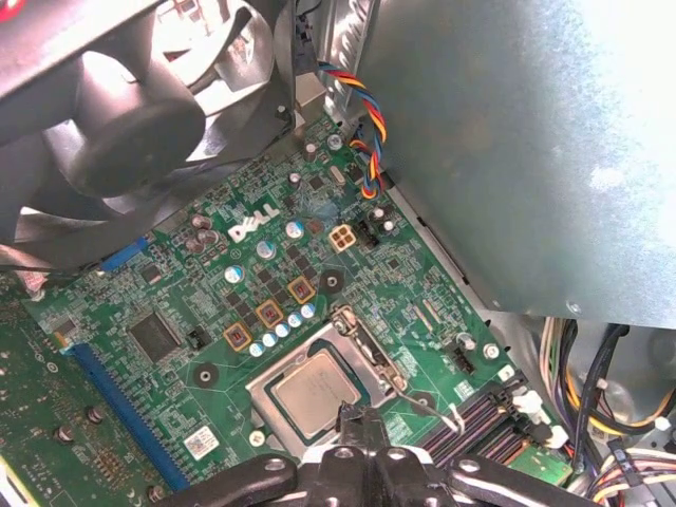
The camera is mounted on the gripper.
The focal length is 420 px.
Please compare the point at (639,484) and the point at (120,102) and say which is nearer to the camera. Tell me briefly.
The point at (120,102), it seems.
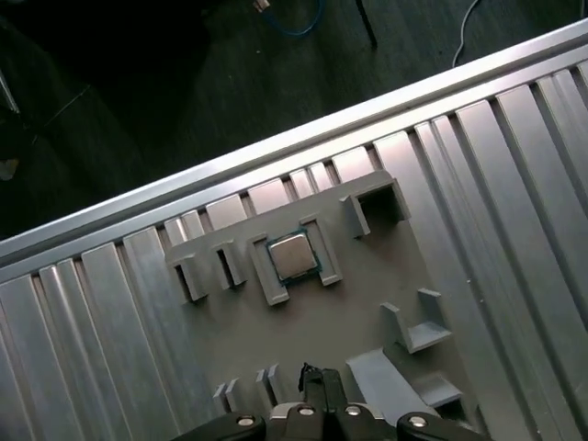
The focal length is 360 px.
Please compare the cpu at (292,256) and the point at (91,109) and say which is nearer to the camera. Tell me briefly.
The cpu at (292,256), it seems.
